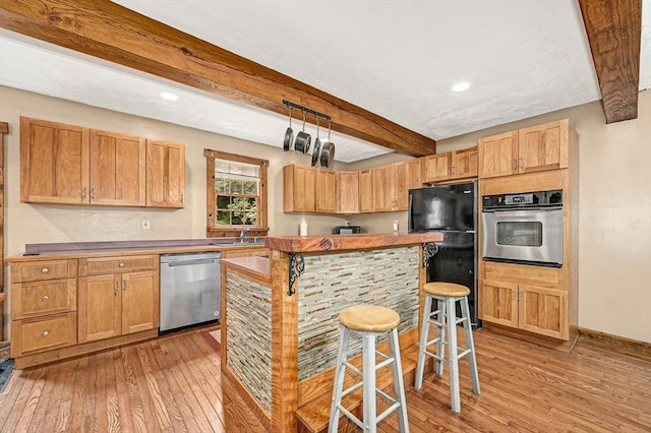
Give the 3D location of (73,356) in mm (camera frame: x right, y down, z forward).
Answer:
(-2401, 1334, 2609)

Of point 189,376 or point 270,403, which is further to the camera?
point 189,376

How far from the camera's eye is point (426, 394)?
204 centimetres

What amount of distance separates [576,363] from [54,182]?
529 cm

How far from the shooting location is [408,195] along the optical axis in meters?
4.23

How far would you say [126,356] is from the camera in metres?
2.63

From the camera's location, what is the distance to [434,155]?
405 centimetres

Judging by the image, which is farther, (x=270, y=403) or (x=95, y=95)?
(x=95, y=95)

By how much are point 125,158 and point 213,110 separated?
1116 mm

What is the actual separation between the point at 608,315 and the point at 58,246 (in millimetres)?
5909

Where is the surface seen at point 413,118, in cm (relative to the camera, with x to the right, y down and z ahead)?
(109, -122, 340)

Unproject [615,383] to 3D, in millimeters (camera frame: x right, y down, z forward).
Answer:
(2320, 1337, 2186)

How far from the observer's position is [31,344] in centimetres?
239

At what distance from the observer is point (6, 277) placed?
2.70m

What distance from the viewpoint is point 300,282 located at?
1.61 m

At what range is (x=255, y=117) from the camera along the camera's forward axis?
3438mm

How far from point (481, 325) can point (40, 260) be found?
15.2 ft

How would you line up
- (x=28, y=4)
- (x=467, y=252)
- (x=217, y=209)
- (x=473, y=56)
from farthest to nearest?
(x=217, y=209)
(x=467, y=252)
(x=473, y=56)
(x=28, y=4)

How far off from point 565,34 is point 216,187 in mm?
4067

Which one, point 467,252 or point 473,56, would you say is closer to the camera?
point 473,56

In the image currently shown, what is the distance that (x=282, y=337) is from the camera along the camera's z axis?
4.98 feet

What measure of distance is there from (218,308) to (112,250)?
1328 millimetres

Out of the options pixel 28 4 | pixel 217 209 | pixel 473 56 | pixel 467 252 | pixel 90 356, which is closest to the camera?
pixel 28 4
